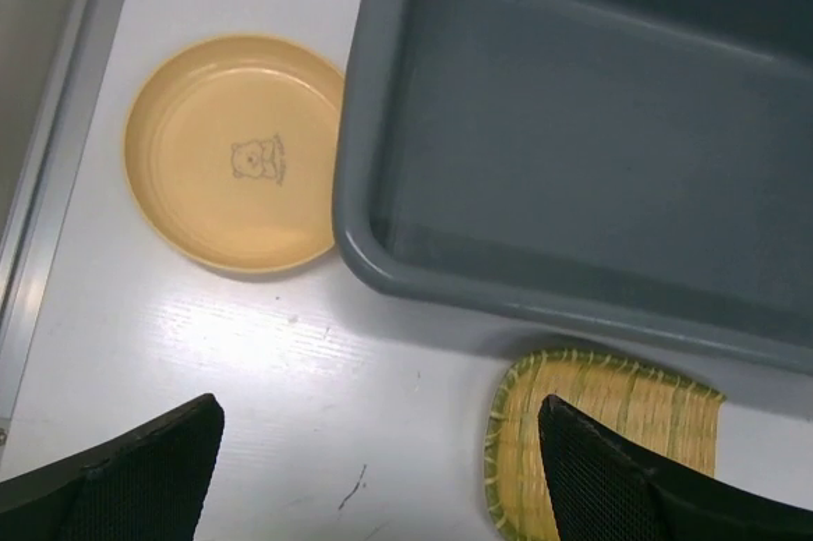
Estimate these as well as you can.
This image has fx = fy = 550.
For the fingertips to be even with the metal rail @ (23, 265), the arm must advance 226 millimetres.
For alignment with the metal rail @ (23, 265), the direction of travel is left.
